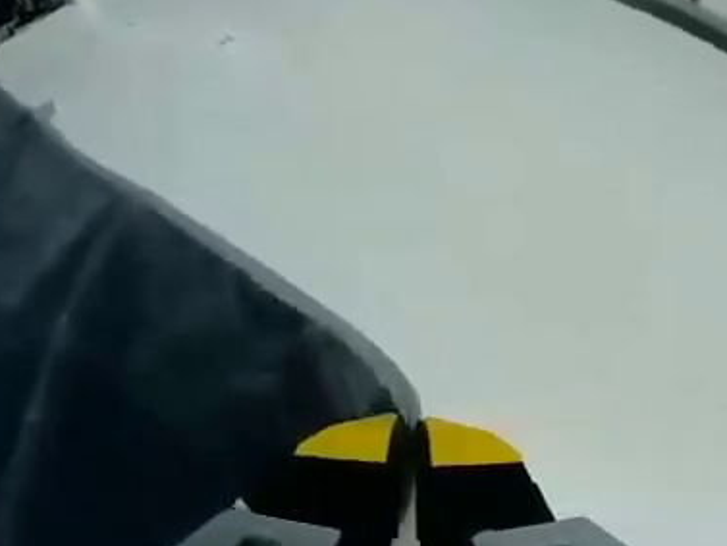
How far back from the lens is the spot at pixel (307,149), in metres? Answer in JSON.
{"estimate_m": 0.204}
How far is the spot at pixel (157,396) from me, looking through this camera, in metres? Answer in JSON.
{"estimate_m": 0.121}
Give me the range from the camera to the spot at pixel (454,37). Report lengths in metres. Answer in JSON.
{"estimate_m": 0.306}
